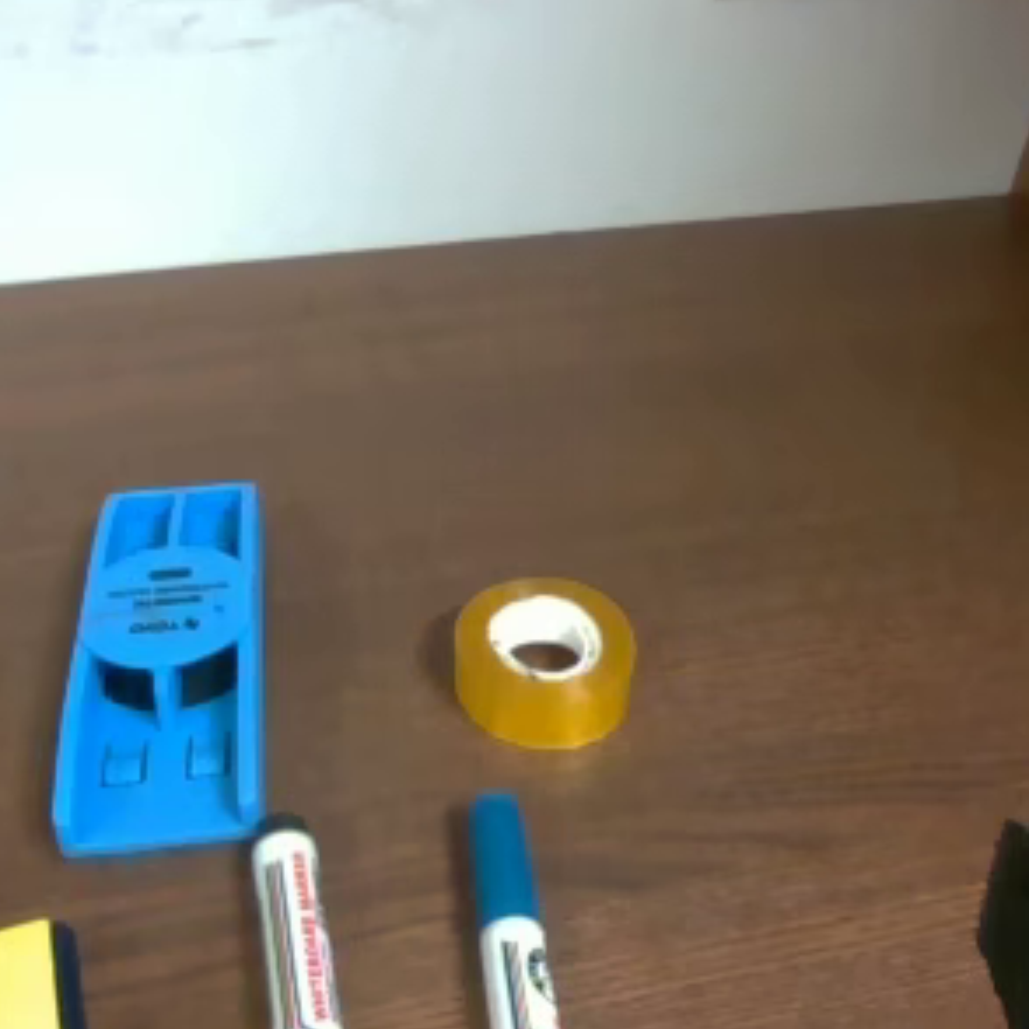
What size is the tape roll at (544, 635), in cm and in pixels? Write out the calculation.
Actual size ≈ 5.2 cm
Edges: (456, 663), (631, 663)
Size in the image = 631 - 456 = 175 px
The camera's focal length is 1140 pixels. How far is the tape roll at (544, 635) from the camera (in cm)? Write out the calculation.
Depth = focal length · actual size / size in the image = 1140 · 5.2 / 175 = 33.9 cm
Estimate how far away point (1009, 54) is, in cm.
67.5
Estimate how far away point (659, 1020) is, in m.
0.26
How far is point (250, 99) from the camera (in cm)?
57.8
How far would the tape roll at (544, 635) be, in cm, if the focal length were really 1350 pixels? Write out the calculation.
Depth = focal length · actual size / size in the image = 1350 · 5.2 / 175 = 40.1 cm
